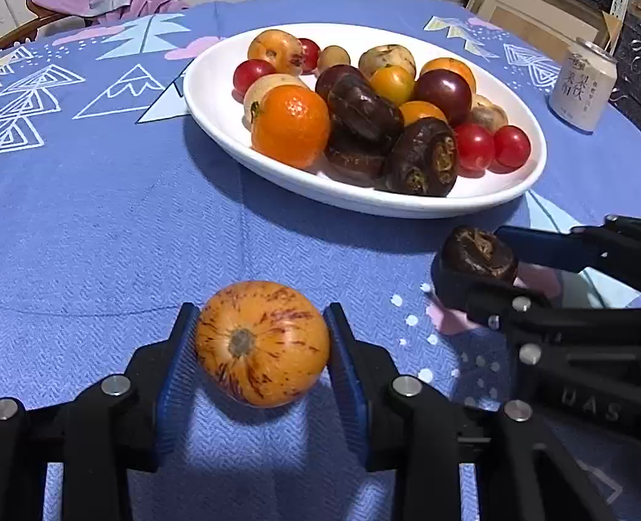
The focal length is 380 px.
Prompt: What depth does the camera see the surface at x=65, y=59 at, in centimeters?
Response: About 30.5 centimeters

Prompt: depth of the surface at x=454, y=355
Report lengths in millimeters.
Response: About 160 millimeters

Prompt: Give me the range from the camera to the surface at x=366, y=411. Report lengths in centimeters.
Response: About 7.7 centimeters

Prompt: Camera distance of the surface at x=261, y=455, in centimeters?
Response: About 12.4 centimeters

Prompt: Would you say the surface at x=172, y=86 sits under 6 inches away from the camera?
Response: No

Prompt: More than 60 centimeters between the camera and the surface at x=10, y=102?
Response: No

